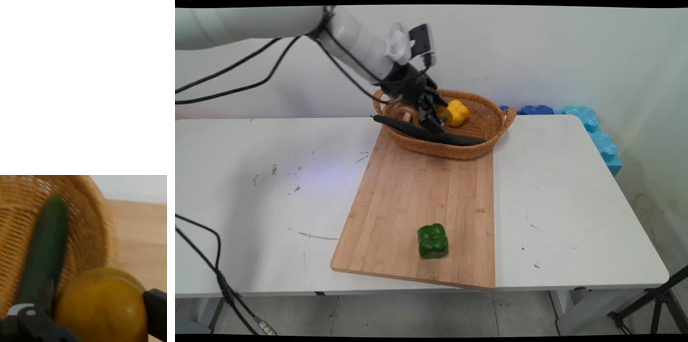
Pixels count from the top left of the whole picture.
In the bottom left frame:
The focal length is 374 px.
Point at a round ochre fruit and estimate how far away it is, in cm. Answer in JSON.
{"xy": [102, 305], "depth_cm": 16.6}
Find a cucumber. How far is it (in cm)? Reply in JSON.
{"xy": [46, 246], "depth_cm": 34.3}
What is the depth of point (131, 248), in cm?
38.8
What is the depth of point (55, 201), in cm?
37.5
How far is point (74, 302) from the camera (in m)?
0.172
